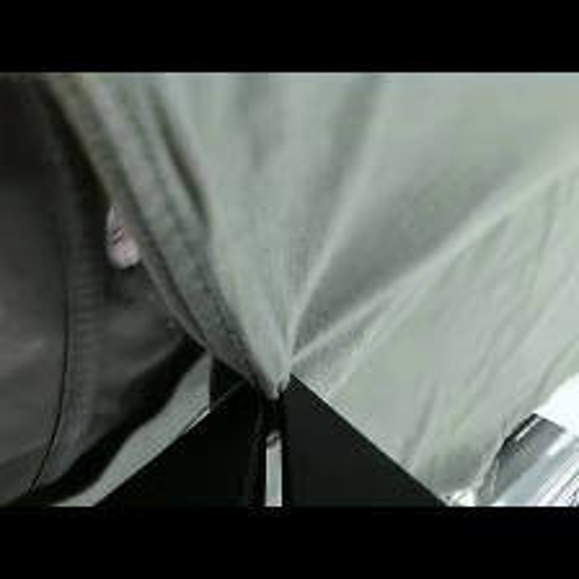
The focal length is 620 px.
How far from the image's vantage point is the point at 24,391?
7.23 inches

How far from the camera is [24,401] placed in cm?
18.5

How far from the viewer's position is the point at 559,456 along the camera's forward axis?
2.153 feet

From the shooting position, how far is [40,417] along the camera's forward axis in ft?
0.625

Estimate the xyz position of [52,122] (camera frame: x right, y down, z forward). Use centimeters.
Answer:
(-5.6, -4.6, 16.1)

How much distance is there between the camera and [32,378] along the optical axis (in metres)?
0.184

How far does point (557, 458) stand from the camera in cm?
65.5

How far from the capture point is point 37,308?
0.177 meters

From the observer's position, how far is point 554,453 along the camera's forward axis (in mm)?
644

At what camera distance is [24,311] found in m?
0.174
